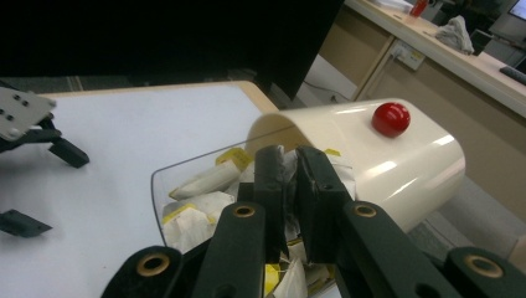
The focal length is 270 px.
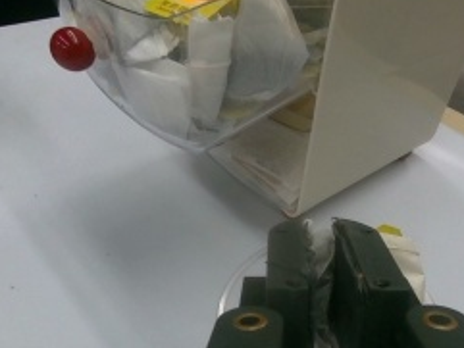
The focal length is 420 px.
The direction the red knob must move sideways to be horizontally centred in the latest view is right.
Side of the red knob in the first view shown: right.
